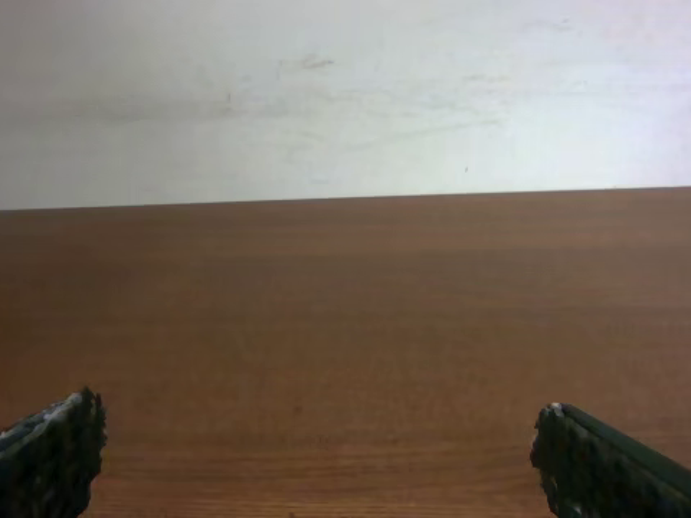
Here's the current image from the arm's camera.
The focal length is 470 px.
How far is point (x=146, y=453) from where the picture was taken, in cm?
28.9 centimetres.

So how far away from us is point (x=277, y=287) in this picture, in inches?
17.7 inches.

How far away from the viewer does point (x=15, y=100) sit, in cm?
55.9 centimetres.

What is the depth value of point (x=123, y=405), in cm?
32.5 centimetres.

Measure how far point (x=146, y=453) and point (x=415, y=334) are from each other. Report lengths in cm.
21.4 centimetres.

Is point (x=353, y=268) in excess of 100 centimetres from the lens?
No.

